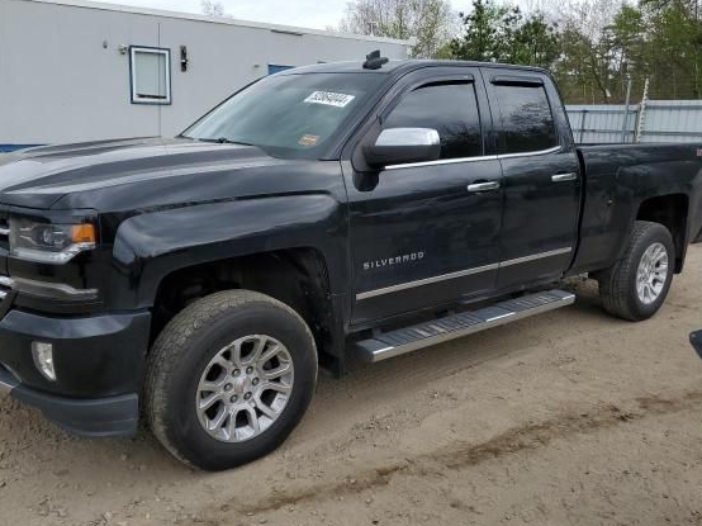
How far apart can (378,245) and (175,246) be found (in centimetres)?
116

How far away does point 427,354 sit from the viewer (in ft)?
15.9

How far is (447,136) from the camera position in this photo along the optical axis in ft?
13.2

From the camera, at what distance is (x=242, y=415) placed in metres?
3.27

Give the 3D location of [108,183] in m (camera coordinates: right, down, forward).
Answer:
(-1.03, -0.34, 2.81)

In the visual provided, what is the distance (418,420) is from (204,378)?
137cm

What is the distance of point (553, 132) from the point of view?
4.78m

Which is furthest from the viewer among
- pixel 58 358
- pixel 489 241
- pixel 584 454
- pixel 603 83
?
pixel 603 83

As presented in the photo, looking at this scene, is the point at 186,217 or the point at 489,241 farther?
the point at 489,241

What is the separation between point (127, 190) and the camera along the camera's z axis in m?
2.78

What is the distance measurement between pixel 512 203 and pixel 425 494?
6.49 ft

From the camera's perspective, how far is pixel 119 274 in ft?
8.94

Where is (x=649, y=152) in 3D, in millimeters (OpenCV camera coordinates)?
(2359, -873, 5349)

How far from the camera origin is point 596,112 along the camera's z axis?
864 inches

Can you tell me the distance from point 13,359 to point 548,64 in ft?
101

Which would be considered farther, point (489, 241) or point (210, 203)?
point (489, 241)

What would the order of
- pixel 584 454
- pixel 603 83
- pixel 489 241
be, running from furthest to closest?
pixel 603 83 → pixel 489 241 → pixel 584 454

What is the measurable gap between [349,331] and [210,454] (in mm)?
979

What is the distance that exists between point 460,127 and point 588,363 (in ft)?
6.37

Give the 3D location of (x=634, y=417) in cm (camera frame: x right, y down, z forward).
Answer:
(164, 90, 394)

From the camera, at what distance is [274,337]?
3166 millimetres

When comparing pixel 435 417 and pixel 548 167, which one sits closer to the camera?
pixel 435 417

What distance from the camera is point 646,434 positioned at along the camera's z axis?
3.73m
